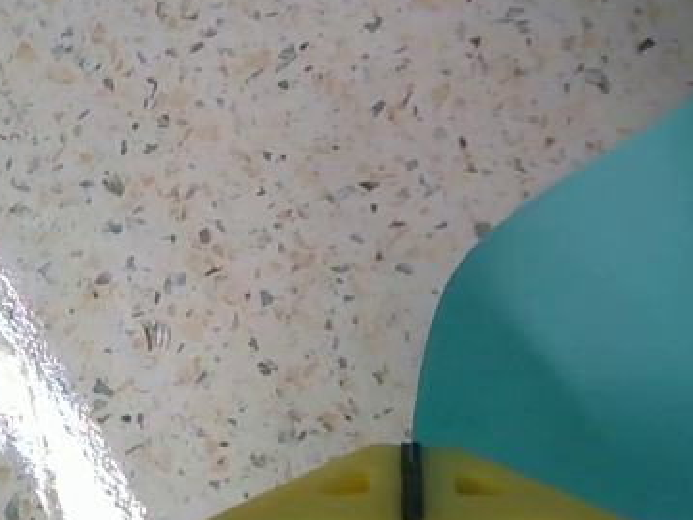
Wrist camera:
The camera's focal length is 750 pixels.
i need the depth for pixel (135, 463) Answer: approx. 13.9 centimetres
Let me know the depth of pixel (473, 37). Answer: approx. 14.3 centimetres
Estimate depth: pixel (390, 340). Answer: approx. 13.7 centimetres
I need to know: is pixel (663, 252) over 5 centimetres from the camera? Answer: yes
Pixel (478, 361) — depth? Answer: approx. 13.4 centimetres
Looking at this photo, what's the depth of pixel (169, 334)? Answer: approx. 14.2 centimetres
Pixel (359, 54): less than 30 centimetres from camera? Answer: yes
